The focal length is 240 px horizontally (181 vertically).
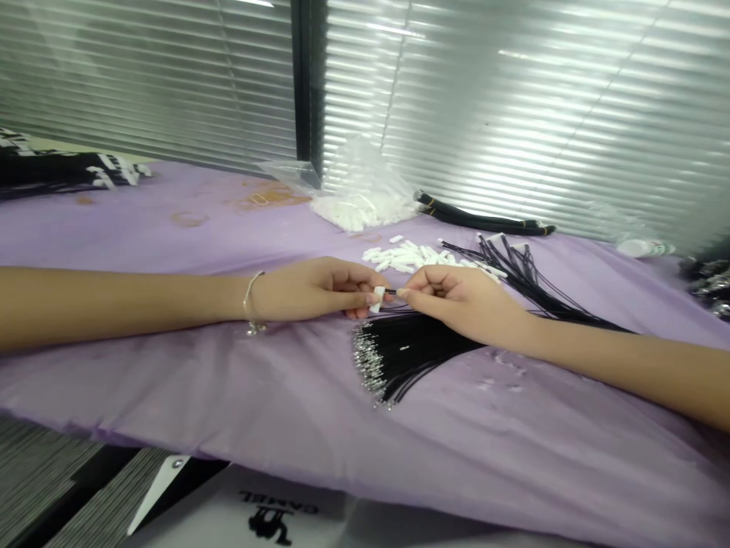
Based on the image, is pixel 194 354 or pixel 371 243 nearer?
pixel 194 354

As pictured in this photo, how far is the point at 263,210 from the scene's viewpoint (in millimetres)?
428

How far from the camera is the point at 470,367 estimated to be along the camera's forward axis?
0.186 meters

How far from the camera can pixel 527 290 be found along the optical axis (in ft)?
0.951

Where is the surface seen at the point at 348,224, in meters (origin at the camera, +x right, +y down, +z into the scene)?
(-0.026, -0.111, 0.406)

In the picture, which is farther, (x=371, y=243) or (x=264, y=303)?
(x=371, y=243)

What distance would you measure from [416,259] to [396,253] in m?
0.029

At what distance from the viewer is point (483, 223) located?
0.508 metres

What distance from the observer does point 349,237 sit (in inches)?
14.67

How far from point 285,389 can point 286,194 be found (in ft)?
1.680

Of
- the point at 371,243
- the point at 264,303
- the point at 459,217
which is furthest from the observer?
the point at 459,217

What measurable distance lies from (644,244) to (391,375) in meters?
0.656

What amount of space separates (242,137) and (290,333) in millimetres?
696

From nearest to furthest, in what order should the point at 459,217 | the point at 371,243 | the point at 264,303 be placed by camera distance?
the point at 264,303
the point at 371,243
the point at 459,217

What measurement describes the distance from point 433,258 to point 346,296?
0.619 ft

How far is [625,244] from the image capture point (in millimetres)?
467

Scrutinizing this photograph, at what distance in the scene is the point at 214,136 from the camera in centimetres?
63.5

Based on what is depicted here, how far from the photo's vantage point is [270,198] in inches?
19.24

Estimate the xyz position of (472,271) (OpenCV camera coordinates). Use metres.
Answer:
(0.085, -0.003, 0.181)

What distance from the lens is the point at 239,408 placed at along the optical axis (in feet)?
0.480

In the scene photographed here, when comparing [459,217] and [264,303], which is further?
[459,217]

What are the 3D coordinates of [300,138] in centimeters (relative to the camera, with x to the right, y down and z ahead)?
(-13.8, -39.4, 53.8)

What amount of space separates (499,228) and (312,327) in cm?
49.4
